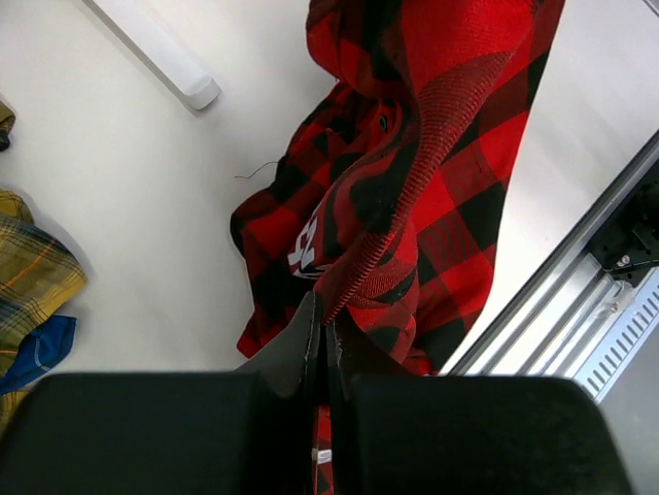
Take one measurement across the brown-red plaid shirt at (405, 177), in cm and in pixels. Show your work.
True span ≈ 18.6 cm
Edge pixels: (288, 148), (503, 203)
Span in the image = √((503 - 288)² + (203 - 148)²) = 222 px
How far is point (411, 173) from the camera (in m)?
0.100
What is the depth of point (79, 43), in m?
0.368
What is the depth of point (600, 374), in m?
0.417
